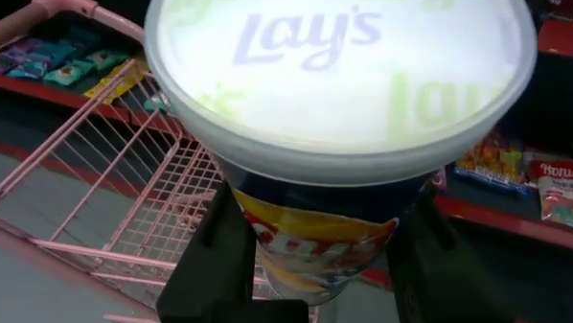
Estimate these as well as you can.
Question: Tell me the depth offset from pixel x=468, y=198 to pixel x=73, y=93. Use centimetres.
Answer: 25.0cm

Question: Going by depth from the camera, is pixel x=523, y=189 the nearer one relative to pixel x=386, y=315? (yes/no)
Answer: Yes

Question: Say the depth of pixel x=510, y=224. Use centimetres.
Answer: 70.5cm

Question: Where along the depth axis is pixel x=565, y=5, counting from the camera? Use centimetres.
Answer: 42.1cm

